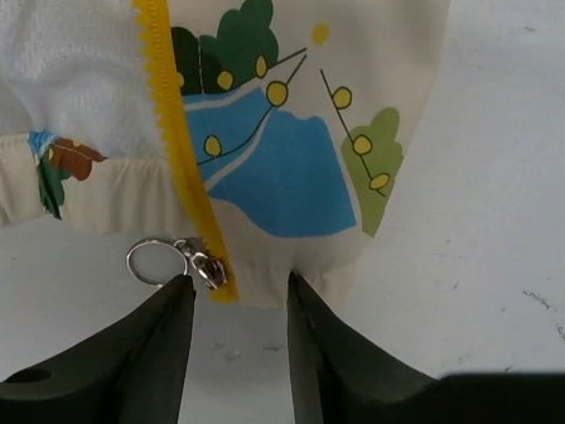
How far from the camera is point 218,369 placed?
187 millimetres

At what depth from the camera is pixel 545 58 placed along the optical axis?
14.6 centimetres

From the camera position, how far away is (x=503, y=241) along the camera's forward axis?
17.4cm

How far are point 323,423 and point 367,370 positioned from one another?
14 mm

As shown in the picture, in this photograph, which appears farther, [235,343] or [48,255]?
[235,343]

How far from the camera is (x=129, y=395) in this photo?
0.249 ft

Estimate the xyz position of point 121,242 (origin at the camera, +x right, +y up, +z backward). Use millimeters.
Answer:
(-52, -10, -157)

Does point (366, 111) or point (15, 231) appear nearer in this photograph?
point (366, 111)

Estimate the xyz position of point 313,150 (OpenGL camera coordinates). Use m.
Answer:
(0.008, 0.015, -0.127)

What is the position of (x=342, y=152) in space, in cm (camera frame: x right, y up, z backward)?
(1.5, 1.5, -12.8)

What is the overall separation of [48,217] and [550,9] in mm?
157

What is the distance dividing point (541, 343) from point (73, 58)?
0.648 ft

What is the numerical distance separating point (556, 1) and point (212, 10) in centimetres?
9.5

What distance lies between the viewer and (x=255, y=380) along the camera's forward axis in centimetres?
19.2

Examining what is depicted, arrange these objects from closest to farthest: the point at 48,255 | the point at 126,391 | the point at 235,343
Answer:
the point at 126,391
the point at 48,255
the point at 235,343

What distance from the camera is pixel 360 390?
0.069 metres

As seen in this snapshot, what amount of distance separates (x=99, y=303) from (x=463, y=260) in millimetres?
129

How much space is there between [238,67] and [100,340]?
0.223 feet

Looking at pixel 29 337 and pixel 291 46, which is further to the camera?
pixel 29 337

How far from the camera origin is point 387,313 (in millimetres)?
184

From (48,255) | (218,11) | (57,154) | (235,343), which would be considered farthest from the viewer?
(235,343)

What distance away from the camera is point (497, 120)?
0.153m

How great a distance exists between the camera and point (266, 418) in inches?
7.98
